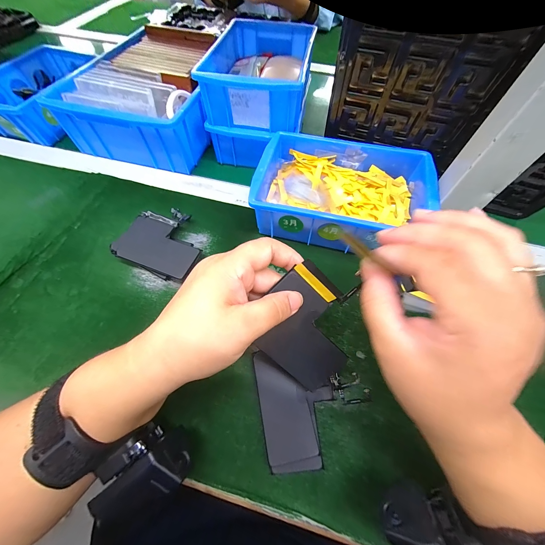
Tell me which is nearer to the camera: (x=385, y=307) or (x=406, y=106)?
(x=385, y=307)

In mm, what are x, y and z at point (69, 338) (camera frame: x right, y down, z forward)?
(-207, 67, 242)

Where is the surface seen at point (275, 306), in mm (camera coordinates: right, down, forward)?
(2, 22, 152)

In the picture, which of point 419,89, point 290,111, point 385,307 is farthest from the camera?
point 290,111

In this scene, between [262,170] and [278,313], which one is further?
[262,170]

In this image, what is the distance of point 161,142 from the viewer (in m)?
0.329

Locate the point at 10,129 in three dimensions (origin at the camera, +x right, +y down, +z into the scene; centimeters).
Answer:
(-44.2, -24.1, 40.1)

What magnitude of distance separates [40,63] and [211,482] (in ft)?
2.404

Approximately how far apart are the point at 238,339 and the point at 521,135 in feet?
0.861

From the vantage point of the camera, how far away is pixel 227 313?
13.4 cm

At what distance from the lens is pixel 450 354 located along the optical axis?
0.106m

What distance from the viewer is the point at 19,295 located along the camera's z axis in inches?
10.36

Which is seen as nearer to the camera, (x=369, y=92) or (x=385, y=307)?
(x=385, y=307)

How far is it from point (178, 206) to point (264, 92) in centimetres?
18.5

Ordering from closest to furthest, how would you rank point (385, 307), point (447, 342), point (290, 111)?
point (447, 342) < point (385, 307) < point (290, 111)

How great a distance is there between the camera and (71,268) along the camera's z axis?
284 millimetres

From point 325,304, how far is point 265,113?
26.4cm

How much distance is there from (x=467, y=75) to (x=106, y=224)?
43.1cm

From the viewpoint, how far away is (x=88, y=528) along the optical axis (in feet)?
1.079

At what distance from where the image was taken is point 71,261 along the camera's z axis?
0.290 m

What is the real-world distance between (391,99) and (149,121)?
0.284 metres

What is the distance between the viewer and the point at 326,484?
189mm

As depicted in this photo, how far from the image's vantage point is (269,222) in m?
0.283
